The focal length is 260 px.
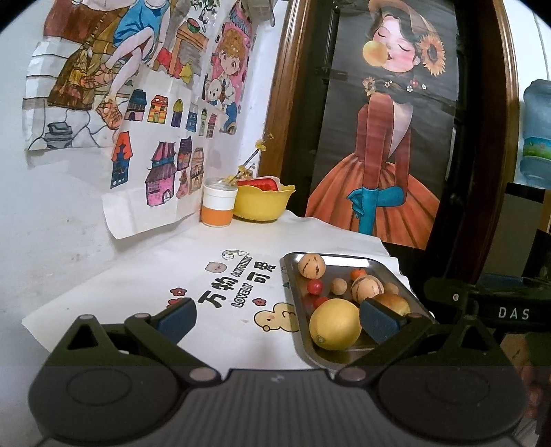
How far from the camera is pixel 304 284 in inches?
15.70

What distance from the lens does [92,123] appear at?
0.742 ft

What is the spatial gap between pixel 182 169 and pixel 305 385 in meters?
0.469

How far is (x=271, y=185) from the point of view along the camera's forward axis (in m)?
0.659

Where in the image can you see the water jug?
[537, 134]

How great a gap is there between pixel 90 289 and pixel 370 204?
39.79 inches

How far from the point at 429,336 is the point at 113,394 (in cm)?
10.0

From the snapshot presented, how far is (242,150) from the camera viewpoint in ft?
2.661

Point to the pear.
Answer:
[393, 303]

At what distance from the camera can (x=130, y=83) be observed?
0.259 m

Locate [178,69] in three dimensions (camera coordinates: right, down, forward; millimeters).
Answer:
(-174, -295, 349)

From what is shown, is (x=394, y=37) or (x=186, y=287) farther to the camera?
(x=394, y=37)

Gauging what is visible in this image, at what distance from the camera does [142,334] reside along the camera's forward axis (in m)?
0.074

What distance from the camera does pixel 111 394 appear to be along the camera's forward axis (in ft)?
0.142

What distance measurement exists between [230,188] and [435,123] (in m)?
0.932

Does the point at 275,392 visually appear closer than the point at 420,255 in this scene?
Yes

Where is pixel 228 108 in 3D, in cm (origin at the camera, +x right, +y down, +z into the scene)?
(-13.1, -34.9, 61.3)

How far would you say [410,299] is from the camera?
361mm
